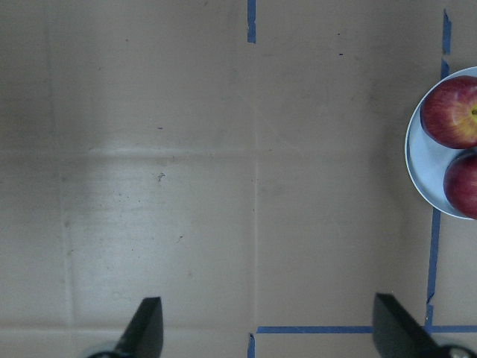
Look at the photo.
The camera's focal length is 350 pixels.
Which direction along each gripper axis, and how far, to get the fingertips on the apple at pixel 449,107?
right by 20.2 centimeters, up by 11.1 centimeters, forward by 20.9 centimeters
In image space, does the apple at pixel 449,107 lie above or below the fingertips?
above
